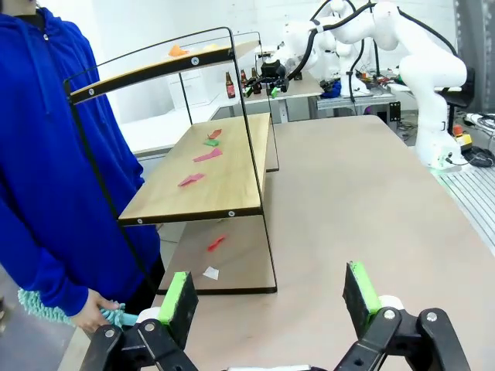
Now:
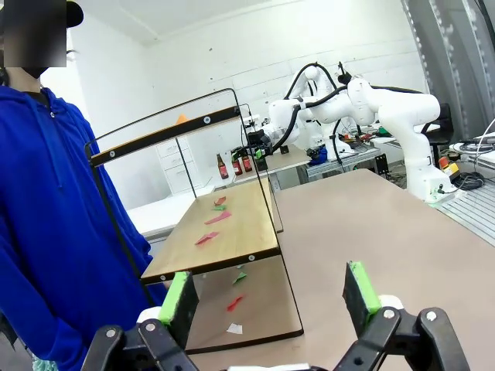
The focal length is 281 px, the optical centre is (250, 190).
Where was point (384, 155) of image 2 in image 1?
[398, 103]
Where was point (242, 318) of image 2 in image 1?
[220, 261]
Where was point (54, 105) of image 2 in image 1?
[49, 26]
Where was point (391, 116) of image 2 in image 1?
[414, 74]
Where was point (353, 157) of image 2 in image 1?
[367, 98]
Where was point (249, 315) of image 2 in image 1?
[227, 260]
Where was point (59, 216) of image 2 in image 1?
[46, 143]
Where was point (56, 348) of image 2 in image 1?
[39, 280]
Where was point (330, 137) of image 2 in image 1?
[347, 73]
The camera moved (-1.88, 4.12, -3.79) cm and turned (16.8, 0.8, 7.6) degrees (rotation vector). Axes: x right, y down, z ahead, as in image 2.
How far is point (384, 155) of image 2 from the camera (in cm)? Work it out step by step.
Match in image 1: (398, 103)
Lens distortion: too large to triangulate
Estimated depth: about 202.6 cm
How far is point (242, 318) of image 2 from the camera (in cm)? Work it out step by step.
Match in image 1: (220, 261)
Lens distortion: too large to triangulate
Estimated depth: about 46.6 cm
